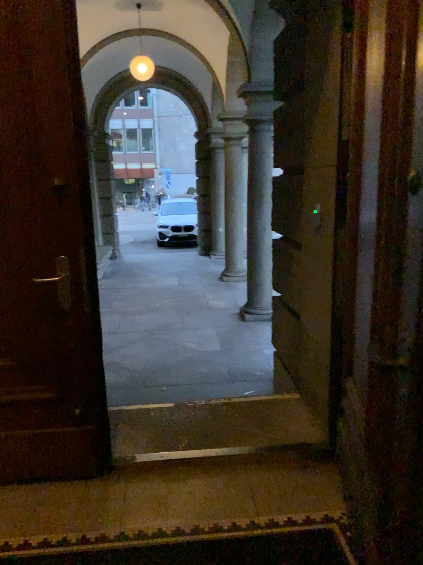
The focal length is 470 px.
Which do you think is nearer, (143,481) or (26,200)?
(26,200)

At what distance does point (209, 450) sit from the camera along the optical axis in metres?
2.44

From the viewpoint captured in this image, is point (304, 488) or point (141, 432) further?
point (141, 432)

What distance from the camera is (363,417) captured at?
5.08ft

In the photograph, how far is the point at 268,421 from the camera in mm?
2740

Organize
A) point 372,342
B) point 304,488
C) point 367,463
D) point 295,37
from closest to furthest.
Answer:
point 372,342
point 367,463
point 304,488
point 295,37

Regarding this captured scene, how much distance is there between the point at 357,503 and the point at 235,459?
80 cm

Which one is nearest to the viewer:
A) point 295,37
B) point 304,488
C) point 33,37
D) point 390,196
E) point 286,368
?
point 390,196

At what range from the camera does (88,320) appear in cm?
218

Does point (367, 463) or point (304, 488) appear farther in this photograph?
point (304, 488)

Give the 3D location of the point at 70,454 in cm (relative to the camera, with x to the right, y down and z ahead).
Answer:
(-69, 88, 230)

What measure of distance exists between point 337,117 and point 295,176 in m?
0.91

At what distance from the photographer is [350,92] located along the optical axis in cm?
200

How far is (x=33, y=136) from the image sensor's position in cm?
199

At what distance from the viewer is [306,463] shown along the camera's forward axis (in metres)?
2.38

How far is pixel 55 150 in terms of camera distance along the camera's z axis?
78.9 inches

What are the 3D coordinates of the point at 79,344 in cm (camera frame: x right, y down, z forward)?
(-62, 32, 219)

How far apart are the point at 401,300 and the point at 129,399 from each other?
3851 mm

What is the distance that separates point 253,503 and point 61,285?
4.33ft

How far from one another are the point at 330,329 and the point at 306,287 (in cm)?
49

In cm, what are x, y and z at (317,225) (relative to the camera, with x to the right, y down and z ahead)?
(60, -29, 262)

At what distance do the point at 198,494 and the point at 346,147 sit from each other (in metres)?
1.73

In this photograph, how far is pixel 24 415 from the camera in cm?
225
